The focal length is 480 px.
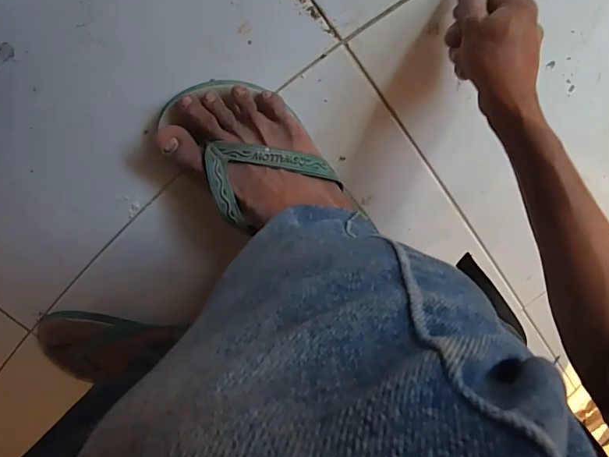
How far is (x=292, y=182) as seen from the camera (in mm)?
426

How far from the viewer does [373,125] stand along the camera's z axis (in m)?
0.471

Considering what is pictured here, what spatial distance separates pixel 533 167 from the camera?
32.8cm

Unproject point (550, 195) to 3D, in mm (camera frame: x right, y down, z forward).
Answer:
(180, -24, 320)

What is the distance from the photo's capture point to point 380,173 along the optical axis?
50.6 cm

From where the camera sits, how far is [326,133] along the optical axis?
1.541 feet

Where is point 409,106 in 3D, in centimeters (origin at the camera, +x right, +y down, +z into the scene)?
(10.3, -12.4, 46.7)

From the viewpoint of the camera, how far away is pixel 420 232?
0.551 metres

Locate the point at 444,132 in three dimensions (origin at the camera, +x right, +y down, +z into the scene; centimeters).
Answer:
(14.8, -10.4, 49.4)

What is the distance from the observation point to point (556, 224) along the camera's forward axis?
12.64 inches

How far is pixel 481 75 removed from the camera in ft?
1.123

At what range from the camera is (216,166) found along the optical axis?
0.410m
